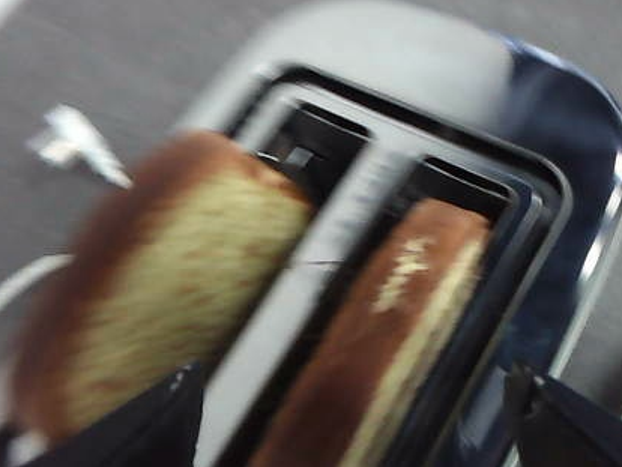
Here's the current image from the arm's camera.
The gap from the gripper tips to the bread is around 96 mm.
